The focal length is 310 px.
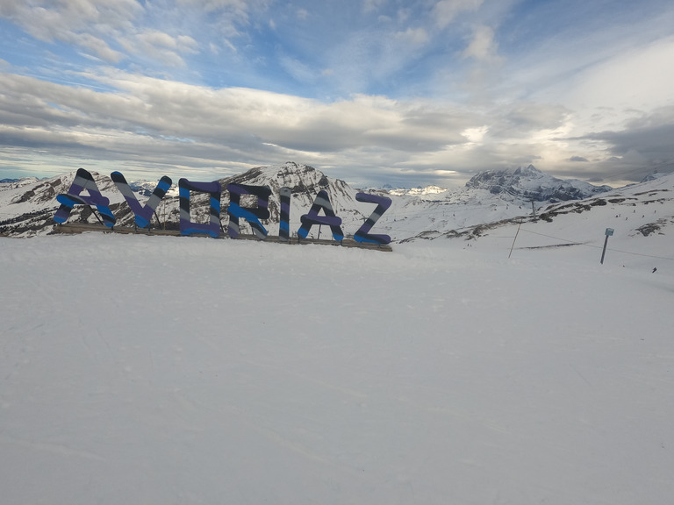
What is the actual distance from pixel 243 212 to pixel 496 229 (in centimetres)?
6147

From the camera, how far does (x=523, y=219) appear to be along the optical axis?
7262cm

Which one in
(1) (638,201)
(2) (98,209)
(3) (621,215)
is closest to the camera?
(2) (98,209)

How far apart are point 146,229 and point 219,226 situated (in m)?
5.11

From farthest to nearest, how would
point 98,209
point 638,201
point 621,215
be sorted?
point 638,201, point 621,215, point 98,209

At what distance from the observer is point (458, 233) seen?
71.8 metres

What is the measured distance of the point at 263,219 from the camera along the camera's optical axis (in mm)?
23266

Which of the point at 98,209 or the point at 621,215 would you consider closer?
the point at 98,209

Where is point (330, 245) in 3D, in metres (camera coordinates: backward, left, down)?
(-22.80, 0.49, -0.49)

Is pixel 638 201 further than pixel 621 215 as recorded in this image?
Yes

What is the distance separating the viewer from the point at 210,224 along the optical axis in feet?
72.6

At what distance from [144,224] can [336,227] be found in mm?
13465

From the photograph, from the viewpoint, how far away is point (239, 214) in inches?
865

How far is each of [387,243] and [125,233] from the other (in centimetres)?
1879

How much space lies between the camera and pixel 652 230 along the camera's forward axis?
46.2 m

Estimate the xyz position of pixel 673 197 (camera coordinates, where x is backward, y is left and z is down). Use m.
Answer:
(-70.50, -76.87, -12.53)

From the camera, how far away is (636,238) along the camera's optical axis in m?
46.2

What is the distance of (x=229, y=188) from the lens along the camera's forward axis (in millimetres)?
22125

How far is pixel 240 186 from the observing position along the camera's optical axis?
22562 millimetres

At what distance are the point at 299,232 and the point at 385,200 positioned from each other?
268 inches

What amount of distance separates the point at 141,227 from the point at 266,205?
9.31 meters

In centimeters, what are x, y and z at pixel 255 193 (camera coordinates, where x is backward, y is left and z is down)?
(-2222, 584, -426)
